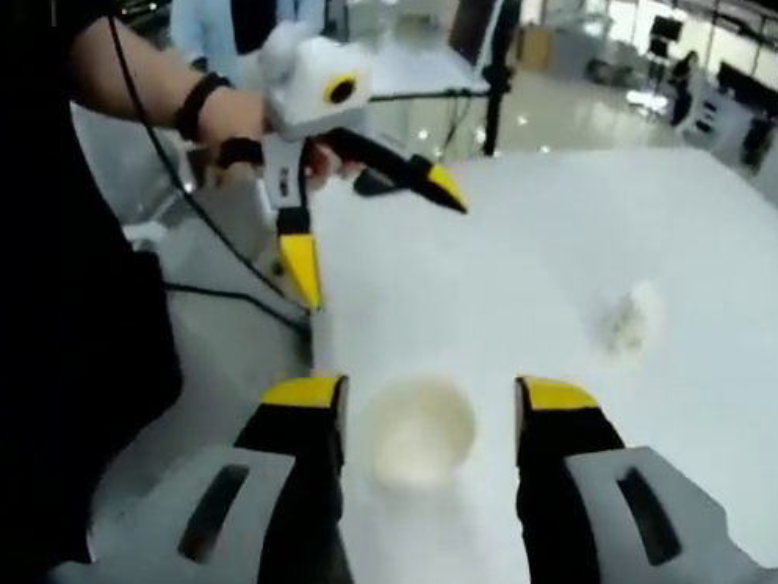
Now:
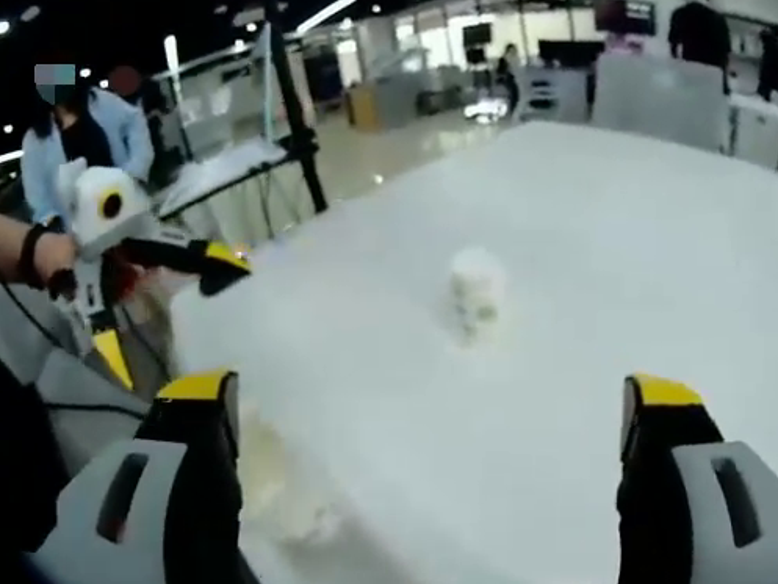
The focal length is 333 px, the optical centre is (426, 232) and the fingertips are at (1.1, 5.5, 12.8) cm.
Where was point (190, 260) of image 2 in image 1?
[405, 173]
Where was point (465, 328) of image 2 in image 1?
[610, 346]
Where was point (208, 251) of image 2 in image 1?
[431, 174]
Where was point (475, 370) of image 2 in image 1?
[606, 387]
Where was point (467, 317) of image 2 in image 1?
[618, 338]
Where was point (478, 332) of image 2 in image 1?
[620, 356]
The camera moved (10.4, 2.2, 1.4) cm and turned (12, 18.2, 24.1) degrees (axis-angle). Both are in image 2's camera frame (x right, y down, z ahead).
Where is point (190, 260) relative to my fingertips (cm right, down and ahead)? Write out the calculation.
Match in image 1: (405, 173)
Lens distortion: too large to triangulate
Depth ≈ 24.6 cm
Right of the camera ≈ -21.5 cm
Down from the camera ≈ 2.6 cm
Offset = (right, down, depth) - fingertips = (-21.5, 2.6, 24.6) - (1.1, 5.5, 12.8) = (-22.6, -2.9, 11.8) cm
Between the fingers? no
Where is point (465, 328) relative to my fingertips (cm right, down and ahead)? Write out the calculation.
Match in image 1: (610, 346)
Lens distortion: too large to triangulate
Depth ≈ 30.4 cm
Right of the camera ≈ 3.7 cm
Down from the camera ≈ 9.1 cm
Offset = (right, down, depth) - fingertips = (3.7, 9.1, 30.4) - (1.1, 5.5, 12.8) = (2.6, 3.6, 17.6) cm
Between the fingers? no
